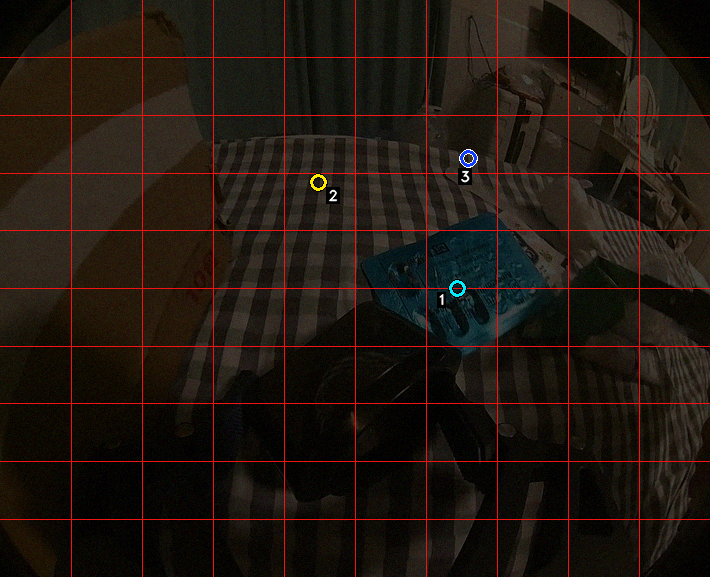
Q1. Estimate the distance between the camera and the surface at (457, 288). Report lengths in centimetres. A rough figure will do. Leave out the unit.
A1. 12

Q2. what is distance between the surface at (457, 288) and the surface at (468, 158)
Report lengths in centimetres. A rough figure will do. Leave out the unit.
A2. 16

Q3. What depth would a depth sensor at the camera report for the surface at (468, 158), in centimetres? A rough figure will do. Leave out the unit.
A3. 21

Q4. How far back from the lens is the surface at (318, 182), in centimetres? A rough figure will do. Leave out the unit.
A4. 18

